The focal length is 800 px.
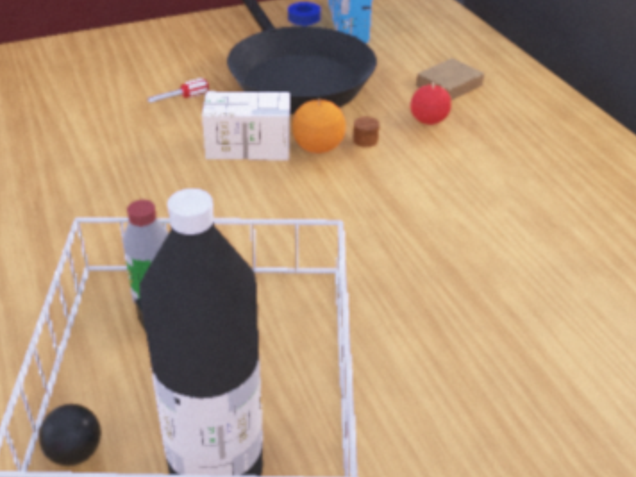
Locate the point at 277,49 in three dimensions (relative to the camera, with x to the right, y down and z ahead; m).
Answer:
(-0.071, -0.325, 1.352)

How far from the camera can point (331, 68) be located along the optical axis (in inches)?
52.23

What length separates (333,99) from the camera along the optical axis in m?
1.198

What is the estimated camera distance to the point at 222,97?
111.4cm

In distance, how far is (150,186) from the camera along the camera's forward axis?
1071 mm

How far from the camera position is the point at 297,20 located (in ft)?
4.776

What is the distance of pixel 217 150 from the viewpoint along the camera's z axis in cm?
111.5

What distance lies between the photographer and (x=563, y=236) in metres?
1.012

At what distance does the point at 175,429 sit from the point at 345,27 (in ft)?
3.024

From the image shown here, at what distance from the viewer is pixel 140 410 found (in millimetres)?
788

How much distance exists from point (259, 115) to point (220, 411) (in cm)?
54.8

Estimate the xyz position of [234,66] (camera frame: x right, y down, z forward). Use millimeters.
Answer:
(-136, -278, 1272)

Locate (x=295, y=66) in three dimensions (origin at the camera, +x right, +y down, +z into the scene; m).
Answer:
(-0.040, -0.289, 1.329)

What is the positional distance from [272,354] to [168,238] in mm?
323

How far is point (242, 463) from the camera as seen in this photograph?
2.237ft
